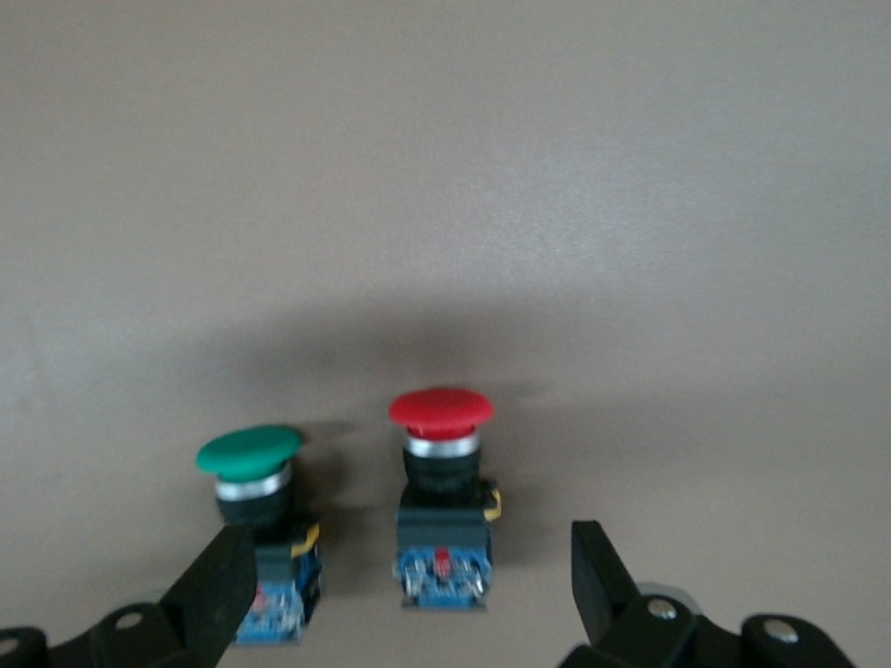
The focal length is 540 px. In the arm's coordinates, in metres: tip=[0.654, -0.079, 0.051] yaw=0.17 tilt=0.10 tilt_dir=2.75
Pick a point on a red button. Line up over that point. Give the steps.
Red button: pixel (443, 503)
Spot straight below the gripper: (427, 490)
Gap right in the image ~ 0.006 m
Gap up in the image ~ -0.005 m
Image right, in the arm's axes = (cos(yaw), sin(yaw)) = (cos(0.17), sin(0.17)) = (0.986, 0.169)
Image up, in the arm's axes = (-sin(yaw), cos(yaw)) = (-0.169, 0.986)
Move = gap right * image right + gap up * image up = 0.006 * (0.986, 0.169) + (-0.005) * (-0.169, 0.986) = (0.007, -0.004) m
New position = tip + move = (0.654, -0.079) + (0.007, -0.004) = (0.661, -0.083) m
Length of the move = sqrt(0.007**2 + (-0.004)**2) = 0.008 m
Lined up before the move (within 0.02 m)? 0.008 < 0.02, so yes
